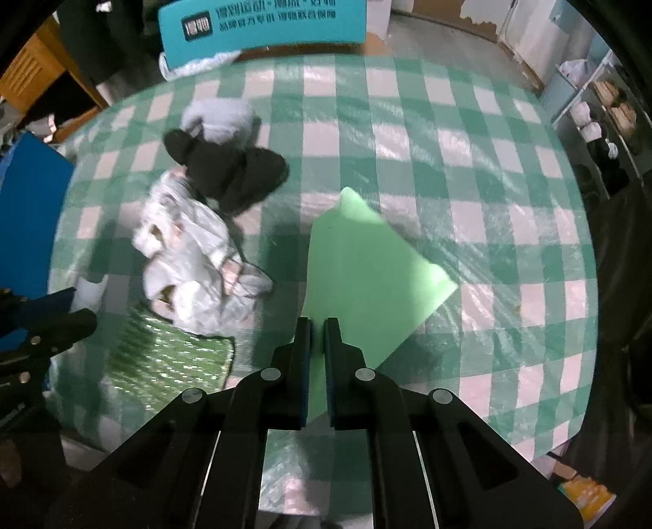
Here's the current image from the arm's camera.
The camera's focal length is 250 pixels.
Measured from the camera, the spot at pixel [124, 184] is 190 millimetres away.
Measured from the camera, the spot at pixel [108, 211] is 184 millimetres away.
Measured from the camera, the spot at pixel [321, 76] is 192 millimetres away.
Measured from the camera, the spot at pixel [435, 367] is 150 millimetres away.
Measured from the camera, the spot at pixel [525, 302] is 150 millimetres away.
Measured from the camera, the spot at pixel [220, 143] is 158 millimetres away.
